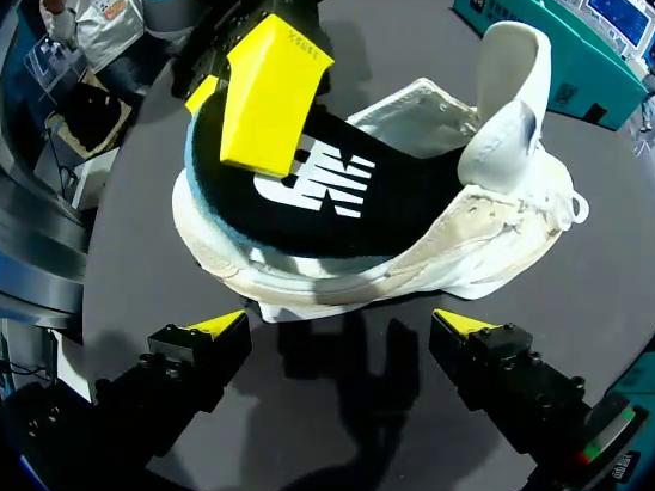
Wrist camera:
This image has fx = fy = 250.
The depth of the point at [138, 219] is 22.0 cm.
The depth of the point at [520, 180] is 7.5 cm.
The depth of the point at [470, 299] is 16.4 cm.
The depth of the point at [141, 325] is 18.6 cm.
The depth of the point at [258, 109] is 5.4 cm.
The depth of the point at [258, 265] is 10.0 cm.
